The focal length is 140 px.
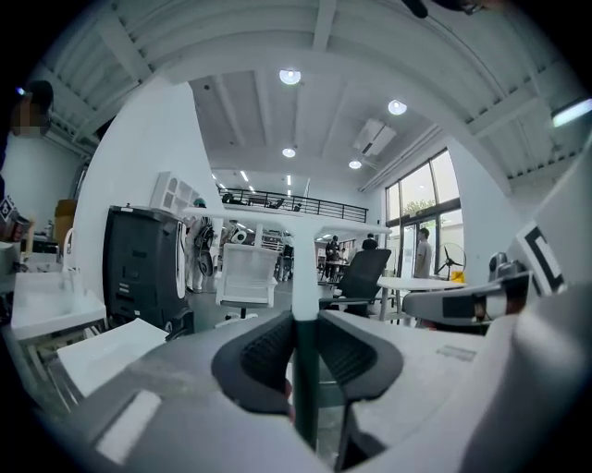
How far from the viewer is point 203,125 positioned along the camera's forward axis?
395.7cm

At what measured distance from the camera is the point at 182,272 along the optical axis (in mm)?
1152

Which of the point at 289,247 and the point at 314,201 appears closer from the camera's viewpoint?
the point at 289,247

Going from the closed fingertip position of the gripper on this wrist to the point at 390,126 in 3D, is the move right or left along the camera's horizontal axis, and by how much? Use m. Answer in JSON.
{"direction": "right", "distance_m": 2.842}

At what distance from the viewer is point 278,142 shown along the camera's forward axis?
16.969 feet

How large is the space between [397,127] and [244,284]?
221.86 inches

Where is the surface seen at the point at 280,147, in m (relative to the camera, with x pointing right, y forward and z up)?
(-0.794, 5.454, 4.080)

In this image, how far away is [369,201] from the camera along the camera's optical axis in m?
5.973

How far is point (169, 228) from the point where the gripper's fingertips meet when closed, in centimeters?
132.3

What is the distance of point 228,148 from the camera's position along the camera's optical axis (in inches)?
210.30

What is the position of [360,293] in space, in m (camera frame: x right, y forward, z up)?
(0.404, 0.843, -0.353)

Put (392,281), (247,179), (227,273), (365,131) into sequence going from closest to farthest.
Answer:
(392,281), (227,273), (365,131), (247,179)

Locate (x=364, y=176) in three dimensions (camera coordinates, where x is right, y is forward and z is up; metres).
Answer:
(3.097, 5.871, 2.964)

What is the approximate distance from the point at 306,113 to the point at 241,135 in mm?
2884

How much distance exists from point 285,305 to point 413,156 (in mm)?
5703

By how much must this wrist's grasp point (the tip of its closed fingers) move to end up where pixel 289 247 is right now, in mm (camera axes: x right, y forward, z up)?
(-248, 3674, -146)

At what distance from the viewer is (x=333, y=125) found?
3876 mm

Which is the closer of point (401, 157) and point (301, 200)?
point (401, 157)

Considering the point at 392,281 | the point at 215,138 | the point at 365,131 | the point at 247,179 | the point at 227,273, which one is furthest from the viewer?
the point at 247,179

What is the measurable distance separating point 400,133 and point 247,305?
19.398 ft

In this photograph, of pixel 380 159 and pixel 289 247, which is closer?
pixel 289 247

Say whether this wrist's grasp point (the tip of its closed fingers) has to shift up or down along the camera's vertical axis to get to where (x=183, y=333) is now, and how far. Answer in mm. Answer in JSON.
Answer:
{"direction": "down", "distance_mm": 230}

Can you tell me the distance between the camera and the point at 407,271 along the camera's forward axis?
380.7 centimetres

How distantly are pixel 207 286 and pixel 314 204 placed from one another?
5.143 metres

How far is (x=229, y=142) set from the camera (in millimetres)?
5119

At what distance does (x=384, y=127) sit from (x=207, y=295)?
6012mm

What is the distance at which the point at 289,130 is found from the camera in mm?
4550
